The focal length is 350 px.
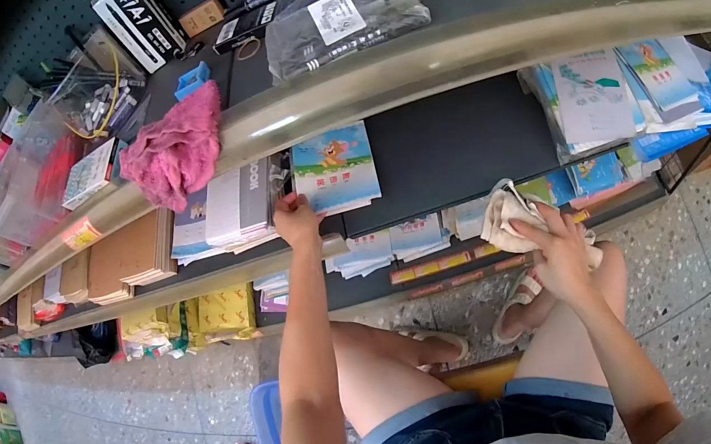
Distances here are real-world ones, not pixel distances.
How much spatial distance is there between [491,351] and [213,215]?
879 millimetres

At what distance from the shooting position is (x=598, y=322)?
33.4 cm

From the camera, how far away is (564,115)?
19.11 inches

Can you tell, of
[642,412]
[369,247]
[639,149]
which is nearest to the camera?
[642,412]

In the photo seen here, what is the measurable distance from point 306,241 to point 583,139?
0.471m

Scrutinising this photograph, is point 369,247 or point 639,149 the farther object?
point 369,247

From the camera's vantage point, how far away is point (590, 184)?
814 millimetres

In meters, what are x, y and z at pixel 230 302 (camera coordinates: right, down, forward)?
(-0.411, 0.265, 1.062)

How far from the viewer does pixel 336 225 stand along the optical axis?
1.976 ft

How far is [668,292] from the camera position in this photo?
80.3 cm

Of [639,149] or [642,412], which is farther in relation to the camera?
[639,149]

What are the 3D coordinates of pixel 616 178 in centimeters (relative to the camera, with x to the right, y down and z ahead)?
(76.2, -12.2, 79.6)

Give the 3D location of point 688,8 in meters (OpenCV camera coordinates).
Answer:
(0.348, -0.227, 0.177)

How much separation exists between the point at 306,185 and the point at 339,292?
1.529 ft

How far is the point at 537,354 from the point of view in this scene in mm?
539

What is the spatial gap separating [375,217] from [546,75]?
1.317ft

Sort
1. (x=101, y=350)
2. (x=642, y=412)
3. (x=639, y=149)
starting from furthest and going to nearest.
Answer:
(x=101, y=350) > (x=639, y=149) > (x=642, y=412)

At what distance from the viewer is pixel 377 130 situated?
62.5 cm

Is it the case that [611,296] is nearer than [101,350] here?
Yes

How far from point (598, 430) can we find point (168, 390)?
1.581 metres

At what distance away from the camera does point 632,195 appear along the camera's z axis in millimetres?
802

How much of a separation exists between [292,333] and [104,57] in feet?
1.578

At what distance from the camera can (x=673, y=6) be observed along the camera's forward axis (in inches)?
7.17
